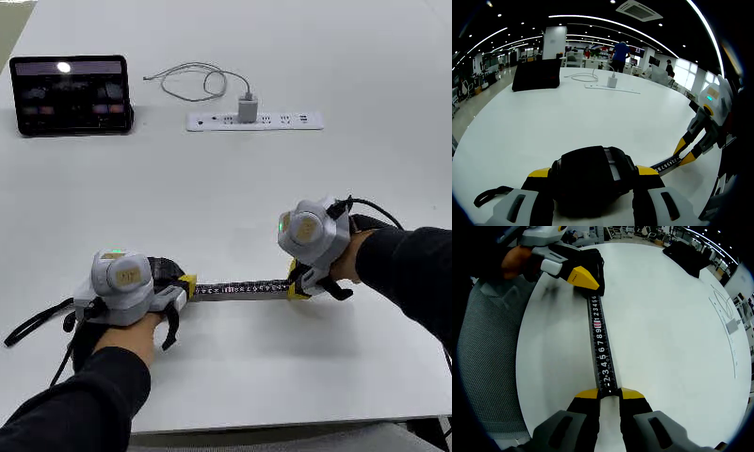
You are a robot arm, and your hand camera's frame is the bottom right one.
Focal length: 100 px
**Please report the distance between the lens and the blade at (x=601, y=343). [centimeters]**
13.2 cm

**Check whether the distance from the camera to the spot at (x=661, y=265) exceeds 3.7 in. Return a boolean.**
true

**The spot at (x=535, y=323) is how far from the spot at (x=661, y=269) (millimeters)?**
379 mm

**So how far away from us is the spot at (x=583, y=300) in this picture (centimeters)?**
17.7 cm

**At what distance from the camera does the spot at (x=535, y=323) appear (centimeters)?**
17.0 cm

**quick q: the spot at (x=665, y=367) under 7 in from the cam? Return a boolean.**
true

